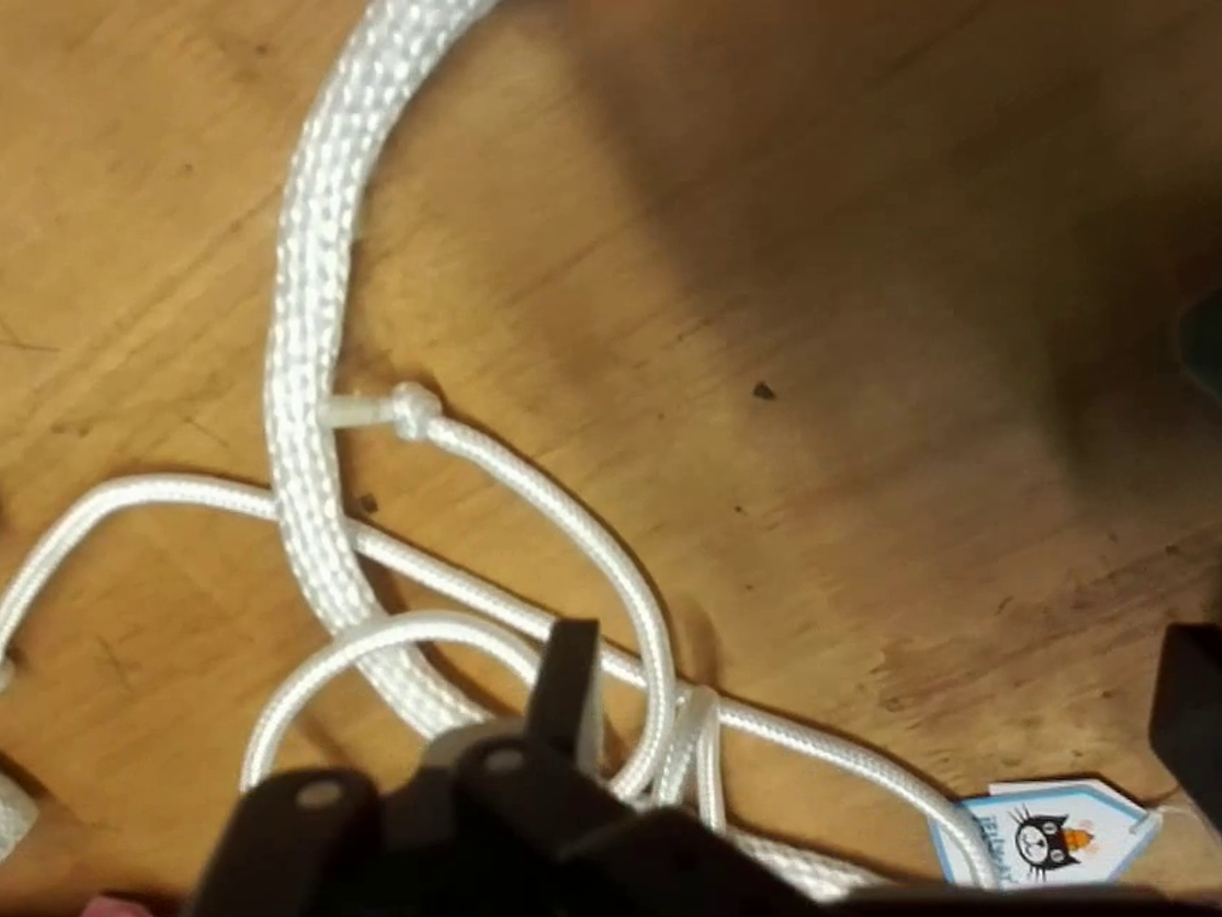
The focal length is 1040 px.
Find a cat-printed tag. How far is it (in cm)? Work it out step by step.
Location: (1068, 832)
Edge pixels: (983, 838), (1158, 825)
Size in the image = sqrt((1158 - 983)**2 + (838 - 825)**2) = 175 px
Physical size ~ 4.2 cm
Distance = focal length * physical size / size in the image = 1040 * 4.2 / 175 = 25.0 cm
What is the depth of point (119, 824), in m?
0.301
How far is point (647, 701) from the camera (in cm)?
24.9
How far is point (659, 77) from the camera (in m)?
0.183
